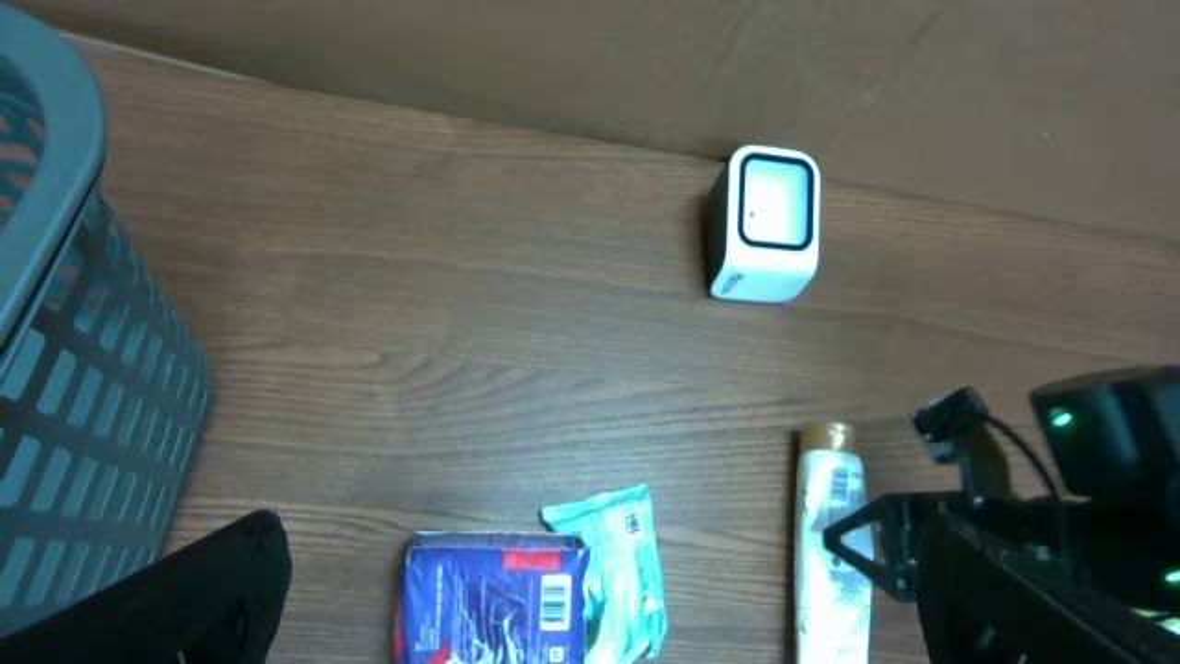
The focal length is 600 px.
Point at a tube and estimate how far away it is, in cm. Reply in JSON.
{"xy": [834, 589], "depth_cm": 45.3}
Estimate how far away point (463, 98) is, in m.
0.583
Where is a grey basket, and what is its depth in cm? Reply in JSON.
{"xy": [104, 367], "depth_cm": 28.5}
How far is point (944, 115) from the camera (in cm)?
56.8
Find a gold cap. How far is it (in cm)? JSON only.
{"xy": [825, 434], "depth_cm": 51.5}
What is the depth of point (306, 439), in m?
0.453
